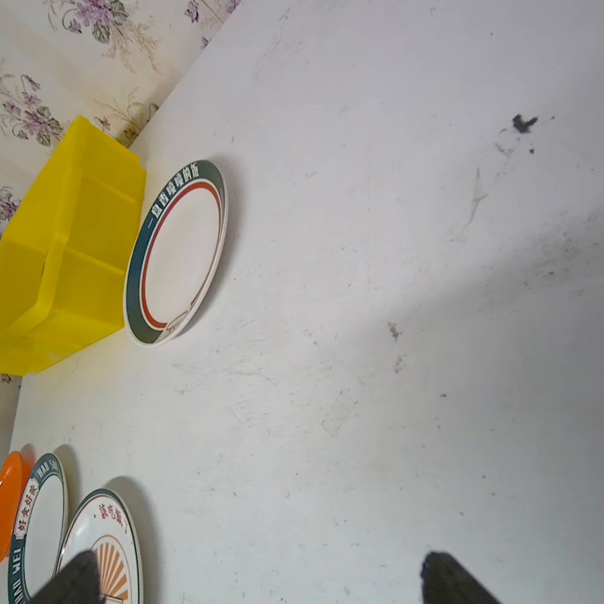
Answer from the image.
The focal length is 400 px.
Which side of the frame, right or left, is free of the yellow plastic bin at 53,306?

right

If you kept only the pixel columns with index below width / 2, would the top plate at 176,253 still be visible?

yes

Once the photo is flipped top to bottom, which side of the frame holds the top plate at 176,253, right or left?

left

